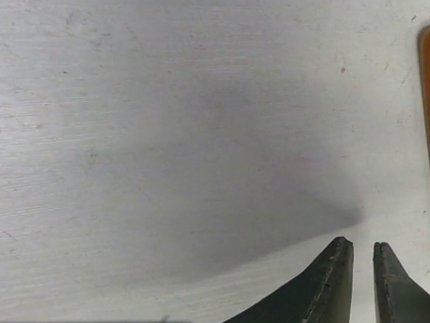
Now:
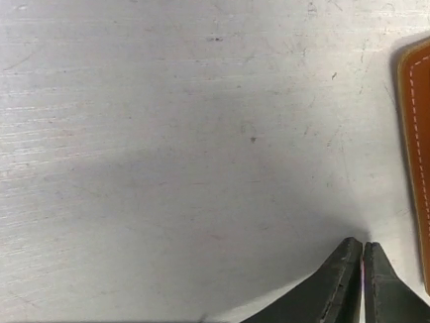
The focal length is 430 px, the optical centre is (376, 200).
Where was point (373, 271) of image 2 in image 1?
on the gripper
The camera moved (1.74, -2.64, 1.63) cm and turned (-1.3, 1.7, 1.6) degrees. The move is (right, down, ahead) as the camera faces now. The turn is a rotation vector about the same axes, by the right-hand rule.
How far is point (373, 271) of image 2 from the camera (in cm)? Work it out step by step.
Same point in image 1: it moves with the camera, so can't triangulate
Estimated depth ≈ 11.1 cm
